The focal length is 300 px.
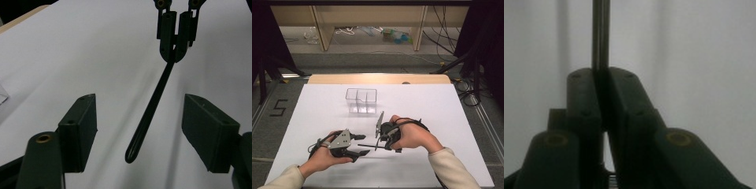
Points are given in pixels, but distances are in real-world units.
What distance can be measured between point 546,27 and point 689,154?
11.1 centimetres

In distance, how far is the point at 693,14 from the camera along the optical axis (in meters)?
0.161

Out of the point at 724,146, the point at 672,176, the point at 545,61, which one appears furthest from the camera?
the point at 724,146

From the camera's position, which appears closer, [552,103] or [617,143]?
[617,143]

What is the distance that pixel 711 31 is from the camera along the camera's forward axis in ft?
0.539

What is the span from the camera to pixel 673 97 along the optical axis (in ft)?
0.550

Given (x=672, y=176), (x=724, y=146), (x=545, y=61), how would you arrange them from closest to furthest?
(x=672, y=176)
(x=545, y=61)
(x=724, y=146)

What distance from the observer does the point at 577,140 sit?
7.0 centimetres

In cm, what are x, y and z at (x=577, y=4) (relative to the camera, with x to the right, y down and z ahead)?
(-2.8, -4.8, 15.2)

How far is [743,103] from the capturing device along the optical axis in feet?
0.569

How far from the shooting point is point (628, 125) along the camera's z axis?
0.255 feet

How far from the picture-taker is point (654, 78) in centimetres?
16.5

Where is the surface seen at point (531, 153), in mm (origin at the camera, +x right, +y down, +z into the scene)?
(-22, 13, 65)

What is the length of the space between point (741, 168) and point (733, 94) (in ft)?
0.136

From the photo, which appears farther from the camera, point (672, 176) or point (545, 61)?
point (545, 61)

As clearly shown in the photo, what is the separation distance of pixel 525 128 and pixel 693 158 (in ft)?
0.381

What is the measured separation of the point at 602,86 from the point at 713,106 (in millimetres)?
86

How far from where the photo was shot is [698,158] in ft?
0.227

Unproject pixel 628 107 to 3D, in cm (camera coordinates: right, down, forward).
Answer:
(-0.1, 0.4, 8.0)

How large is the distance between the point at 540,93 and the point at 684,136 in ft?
0.336

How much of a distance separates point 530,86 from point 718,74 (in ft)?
0.332

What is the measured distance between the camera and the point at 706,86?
169 mm
